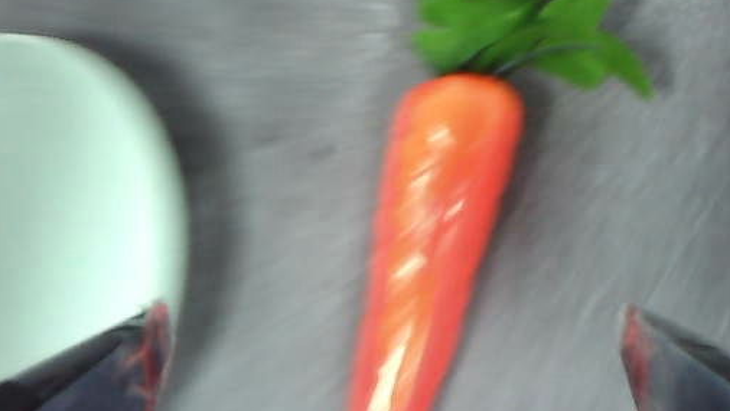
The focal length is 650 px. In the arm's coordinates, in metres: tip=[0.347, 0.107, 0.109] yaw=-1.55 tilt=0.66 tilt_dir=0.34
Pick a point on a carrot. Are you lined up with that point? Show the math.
Carrot: at (456, 126)
Where the gripper would land if lowered straight down: (455, 337)
Offset right in the image ≈ 0.004 m
Offset up in the image ≈ 0.063 m
Image right, in the arm's axes = (cos(yaw), sin(yaw)) = (cos(-1.55), sin(-1.55)) = (0.021, -1.000)
Image up, in the arm's axes = (-sin(yaw), cos(yaw)) = (1.000, 0.021)
Move = offset right × image right + offset up × image up = 0.004 × (0.021, -1.000) + 0.063 × (1.000, 0.021) = (0.063, -0.003) m
New position = tip + move = (0.347, 0.107) + (0.063, -0.003) = (0.410, 0.104) m
Distance to move = √(0.063² + (-0.003)²) = 0.063 m
Lined up (within 0.02 m)? 0.063 ≥ 0.02, so no
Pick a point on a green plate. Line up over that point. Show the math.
Green plate: at (59, 206)
Where the gripper would land if lowered straight down: (455, 337)
Offset right in the image ≈ -0.168 m
Offset up in the image ≈ 0.054 m
Image right, in the arm's axes = (cos(yaw), sin(yaw)) = (cos(-1.55), sin(-1.55)) = (0.021, -1.000)
Image up, in the arm's axes = (-sin(yaw), cos(yaw)) = (1.000, 0.021)
Move = offset right × image right + offset up × image up = -0.168 × (0.021, -1.000) + 0.054 × (1.000, 0.021) = (0.050, 0.169) m
New position = tip + move = (0.347, 0.107) + (0.050, 0.169) = (0.397, 0.276) m
Distance to move = √(0.050² + 0.169²) = 0.176 m
Lined up before moving (within 0.02 m)? 0.176 ≥ 0.02, so no
